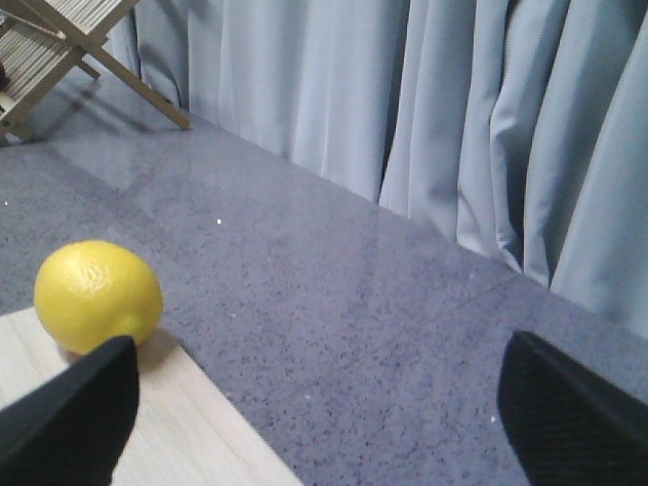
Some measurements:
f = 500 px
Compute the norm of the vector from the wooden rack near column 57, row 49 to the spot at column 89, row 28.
0.06m or so.
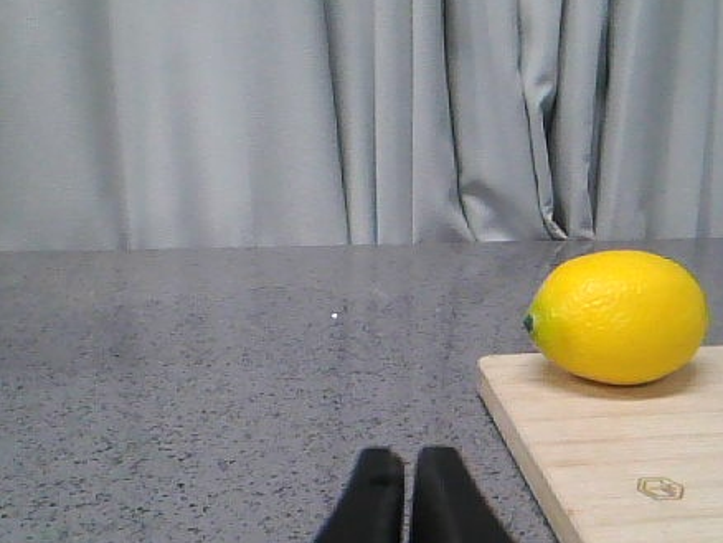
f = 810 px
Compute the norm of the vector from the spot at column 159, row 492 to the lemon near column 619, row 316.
0.21m or so.
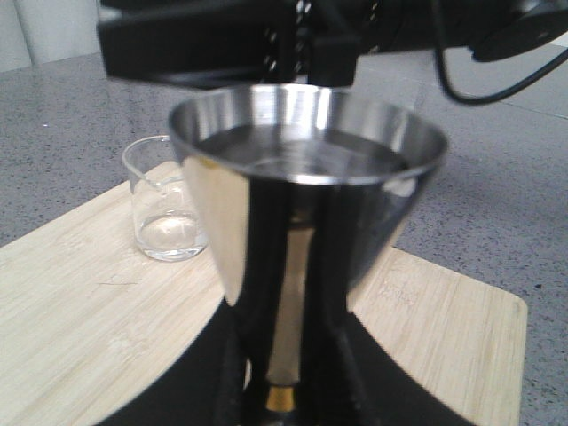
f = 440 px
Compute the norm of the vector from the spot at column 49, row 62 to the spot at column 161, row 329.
0.51m or so.
